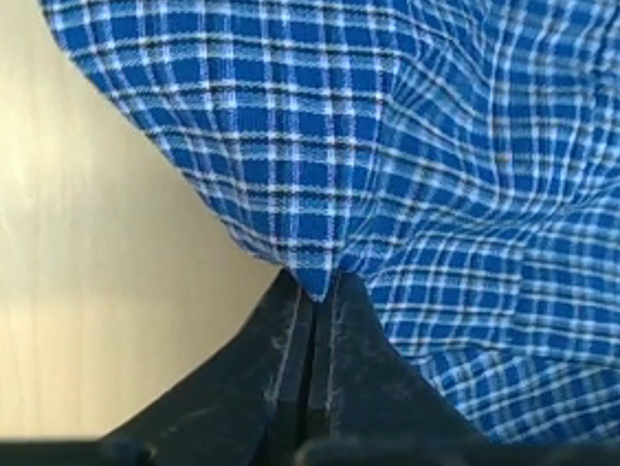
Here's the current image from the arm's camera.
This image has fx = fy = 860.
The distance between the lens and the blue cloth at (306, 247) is 14 centimeters.
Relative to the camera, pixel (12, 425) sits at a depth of 20 centimeters.
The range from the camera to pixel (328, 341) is 11 centimeters.
